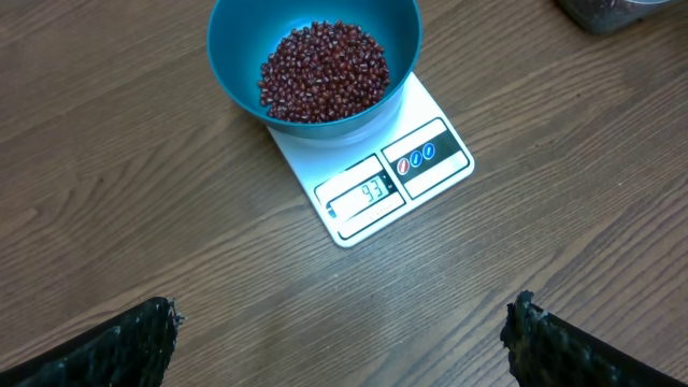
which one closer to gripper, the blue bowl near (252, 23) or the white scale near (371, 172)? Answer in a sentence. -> Measured against the blue bowl near (252, 23) and the white scale near (371, 172), the gripper tips sit closer to the white scale.
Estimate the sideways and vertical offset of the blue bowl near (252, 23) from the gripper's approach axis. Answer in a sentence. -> In gripper coordinates, pointing the fingers straight at the blue bowl near (252, 23) calls for a shift of 3.3 inches to the left and 2.9 inches up.
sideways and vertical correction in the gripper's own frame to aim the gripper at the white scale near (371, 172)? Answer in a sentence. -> The alignment correction needed for the white scale near (371, 172) in the gripper's own frame is 0.9 inches to the right and 2.1 inches down.
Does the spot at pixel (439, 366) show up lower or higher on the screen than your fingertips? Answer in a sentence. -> In the picture, the spot at pixel (439, 366) appears lower than the fingertips.
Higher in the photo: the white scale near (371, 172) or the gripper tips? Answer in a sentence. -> In the photo, the white scale near (371, 172) appears higher than the gripper tips.
